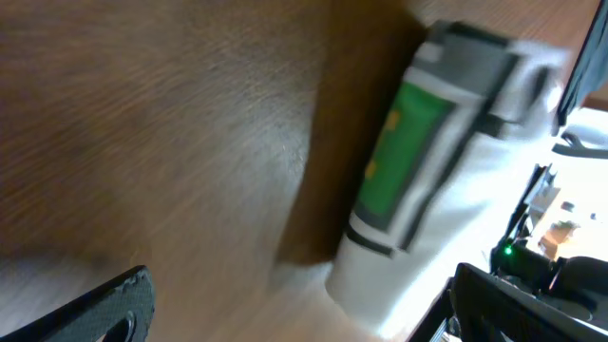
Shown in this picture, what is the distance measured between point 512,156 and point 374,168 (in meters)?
0.062

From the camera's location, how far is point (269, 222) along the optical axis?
0.137 metres

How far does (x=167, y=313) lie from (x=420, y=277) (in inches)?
4.76

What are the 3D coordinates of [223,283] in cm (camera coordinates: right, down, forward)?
(-3.5, 4.8, 13.2)

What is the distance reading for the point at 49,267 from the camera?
0.276ft

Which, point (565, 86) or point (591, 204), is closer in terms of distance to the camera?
point (565, 86)

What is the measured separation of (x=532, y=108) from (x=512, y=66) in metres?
0.022

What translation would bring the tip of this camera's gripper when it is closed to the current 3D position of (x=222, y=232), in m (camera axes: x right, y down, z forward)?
(-0.032, -0.010, 0.026)

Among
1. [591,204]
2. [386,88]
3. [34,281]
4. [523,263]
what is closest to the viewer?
[34,281]

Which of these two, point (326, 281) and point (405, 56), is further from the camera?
point (326, 281)

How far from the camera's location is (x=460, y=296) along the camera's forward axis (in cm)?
9.2

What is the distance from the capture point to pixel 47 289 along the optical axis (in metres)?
0.086

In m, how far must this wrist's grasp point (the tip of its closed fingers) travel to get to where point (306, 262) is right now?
0.076

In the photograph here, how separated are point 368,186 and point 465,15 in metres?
0.123

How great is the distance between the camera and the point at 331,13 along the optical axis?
0.381ft

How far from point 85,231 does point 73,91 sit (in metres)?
0.039

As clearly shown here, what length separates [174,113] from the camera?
3.59 inches

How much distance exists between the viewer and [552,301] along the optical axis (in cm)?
42.8

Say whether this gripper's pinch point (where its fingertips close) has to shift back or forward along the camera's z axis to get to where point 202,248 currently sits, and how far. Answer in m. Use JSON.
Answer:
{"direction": "forward", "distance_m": 0.022}

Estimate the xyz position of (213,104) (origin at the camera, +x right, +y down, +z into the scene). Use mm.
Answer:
(-29, -22, 98)

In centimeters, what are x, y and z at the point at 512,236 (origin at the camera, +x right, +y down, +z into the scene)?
(33.5, 10.3, 49.5)

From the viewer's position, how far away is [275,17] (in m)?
0.101

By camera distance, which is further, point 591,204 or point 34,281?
point 591,204

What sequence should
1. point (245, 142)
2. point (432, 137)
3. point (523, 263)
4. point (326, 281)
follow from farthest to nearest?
1. point (523, 263)
2. point (326, 281)
3. point (432, 137)
4. point (245, 142)

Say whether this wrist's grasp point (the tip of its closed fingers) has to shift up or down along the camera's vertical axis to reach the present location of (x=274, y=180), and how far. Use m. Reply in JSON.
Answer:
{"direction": "up", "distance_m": 0.030}

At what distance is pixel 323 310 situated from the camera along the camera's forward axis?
0.677 ft

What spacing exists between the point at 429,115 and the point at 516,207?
49.1cm
